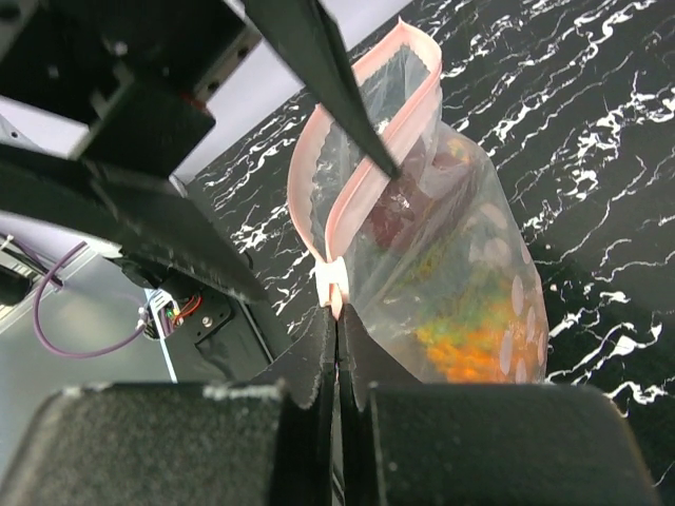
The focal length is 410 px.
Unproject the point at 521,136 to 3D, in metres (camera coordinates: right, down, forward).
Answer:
(0.232, -0.156, 0.528)

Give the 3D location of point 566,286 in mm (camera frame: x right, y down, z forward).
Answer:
(226, 29, 412)

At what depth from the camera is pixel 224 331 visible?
1.824ft

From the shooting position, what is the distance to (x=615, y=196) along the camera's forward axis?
17.24 inches

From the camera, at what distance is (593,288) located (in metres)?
0.40

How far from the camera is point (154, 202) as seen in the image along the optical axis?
0.17 meters

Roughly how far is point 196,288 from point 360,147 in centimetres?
50.4

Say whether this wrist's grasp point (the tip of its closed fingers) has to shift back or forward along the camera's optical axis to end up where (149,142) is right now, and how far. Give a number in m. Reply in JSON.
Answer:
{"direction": "forward", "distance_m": 0.026}

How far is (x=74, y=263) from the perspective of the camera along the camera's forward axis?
0.79 meters

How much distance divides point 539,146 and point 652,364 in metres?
0.28

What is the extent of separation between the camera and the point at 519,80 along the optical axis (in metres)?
0.58

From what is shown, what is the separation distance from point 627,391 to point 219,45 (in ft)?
1.30

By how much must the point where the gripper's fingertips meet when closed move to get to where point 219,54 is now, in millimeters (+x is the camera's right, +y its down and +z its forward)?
(-50, -105, 24)

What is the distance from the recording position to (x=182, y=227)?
172mm

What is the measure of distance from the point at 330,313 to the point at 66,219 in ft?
0.33

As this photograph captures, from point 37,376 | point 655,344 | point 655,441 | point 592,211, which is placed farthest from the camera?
point 37,376

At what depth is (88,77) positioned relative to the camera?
0.495 feet

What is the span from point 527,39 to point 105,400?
738mm

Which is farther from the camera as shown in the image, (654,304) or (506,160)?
(506,160)

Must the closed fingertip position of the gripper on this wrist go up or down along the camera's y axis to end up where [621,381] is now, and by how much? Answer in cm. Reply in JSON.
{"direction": "down", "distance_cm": 8.7}

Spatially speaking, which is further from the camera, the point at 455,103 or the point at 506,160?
the point at 455,103

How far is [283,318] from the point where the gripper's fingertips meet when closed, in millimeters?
395

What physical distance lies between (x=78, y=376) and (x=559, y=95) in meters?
0.81

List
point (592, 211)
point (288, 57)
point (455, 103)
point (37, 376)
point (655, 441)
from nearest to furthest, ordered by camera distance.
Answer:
point (288, 57) → point (655, 441) → point (592, 211) → point (455, 103) → point (37, 376)

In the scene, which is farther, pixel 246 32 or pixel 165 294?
pixel 165 294

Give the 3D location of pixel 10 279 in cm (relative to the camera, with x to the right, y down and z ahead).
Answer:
(-64.4, 4.3, 79.2)

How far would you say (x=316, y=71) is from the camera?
0.14 m
